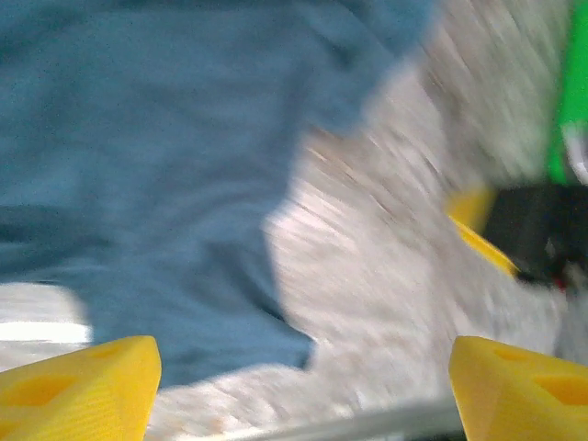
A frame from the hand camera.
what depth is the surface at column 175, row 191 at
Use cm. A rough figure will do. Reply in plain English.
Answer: The camera is separated from the surface at column 175, row 191 by 26 cm.
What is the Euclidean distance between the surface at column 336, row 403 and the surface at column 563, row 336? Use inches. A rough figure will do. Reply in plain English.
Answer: The distance from the surface at column 336, row 403 to the surface at column 563, row 336 is 21 in.
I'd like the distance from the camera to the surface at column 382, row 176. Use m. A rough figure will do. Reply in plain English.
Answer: The surface at column 382, row 176 sits 0.36 m from the camera.
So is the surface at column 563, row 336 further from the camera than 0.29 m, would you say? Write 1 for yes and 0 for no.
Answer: 1
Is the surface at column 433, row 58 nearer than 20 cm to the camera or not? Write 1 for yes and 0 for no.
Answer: 0
